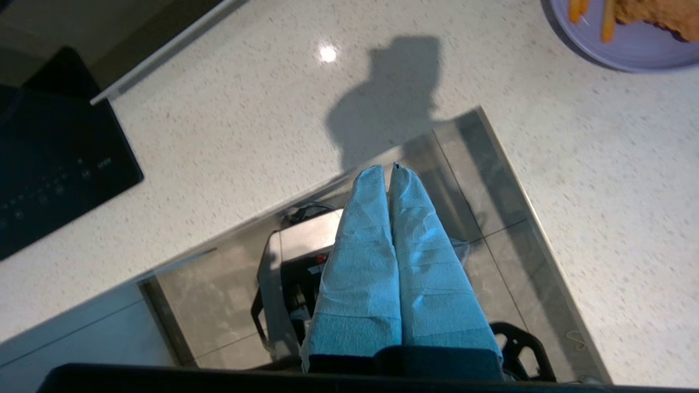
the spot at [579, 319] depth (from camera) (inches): 14.1
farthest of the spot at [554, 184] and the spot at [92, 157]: spot at [92, 157]
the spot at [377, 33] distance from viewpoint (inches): 14.2
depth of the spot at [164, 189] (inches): 16.6
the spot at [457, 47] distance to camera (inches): 13.7
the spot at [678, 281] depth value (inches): 13.4
